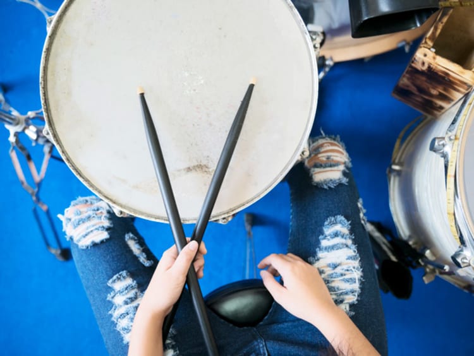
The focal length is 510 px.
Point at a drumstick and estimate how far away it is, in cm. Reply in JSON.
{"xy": [216, 183], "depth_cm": 68.4}
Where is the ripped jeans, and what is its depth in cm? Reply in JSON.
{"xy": [308, 240], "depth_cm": 83.3}
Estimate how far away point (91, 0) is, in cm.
67.9
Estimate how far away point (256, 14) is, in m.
0.701
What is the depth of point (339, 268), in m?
0.799
